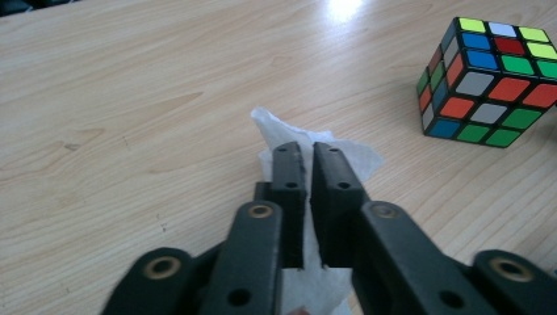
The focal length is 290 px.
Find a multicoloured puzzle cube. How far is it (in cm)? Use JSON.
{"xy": [488, 82], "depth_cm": 15.7}
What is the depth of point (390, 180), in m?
0.176
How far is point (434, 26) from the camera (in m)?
0.284
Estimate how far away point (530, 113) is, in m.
0.167
